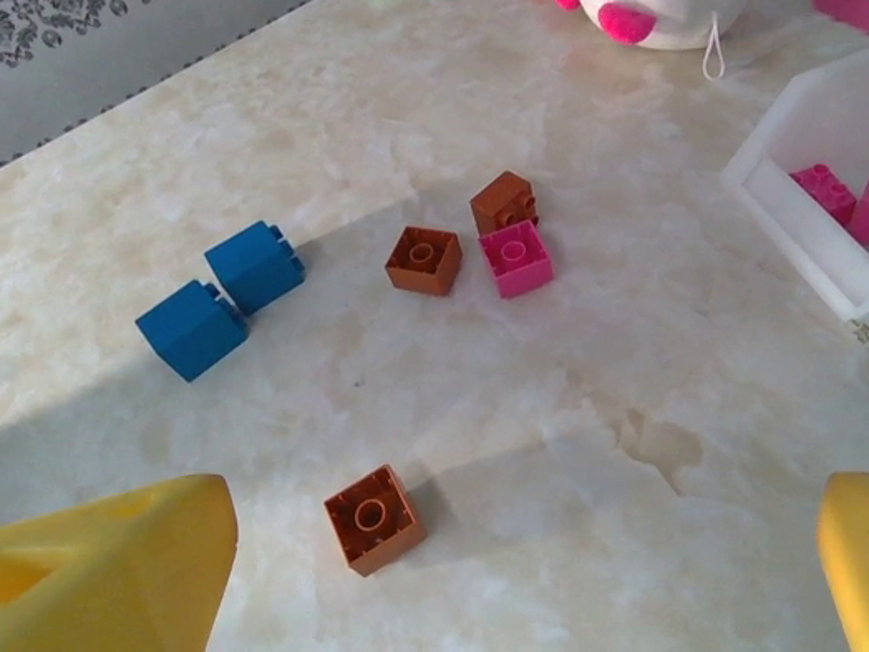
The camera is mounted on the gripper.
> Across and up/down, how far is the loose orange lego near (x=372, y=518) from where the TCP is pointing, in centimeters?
Left by 6.6 centimeters / down by 15.0 centimeters.
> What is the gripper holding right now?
nothing
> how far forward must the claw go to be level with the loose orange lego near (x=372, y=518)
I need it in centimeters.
About 13.6 centimeters.
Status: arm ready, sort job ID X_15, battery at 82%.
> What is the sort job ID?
X_15
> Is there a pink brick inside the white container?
yes, there is
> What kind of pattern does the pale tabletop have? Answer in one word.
marbled
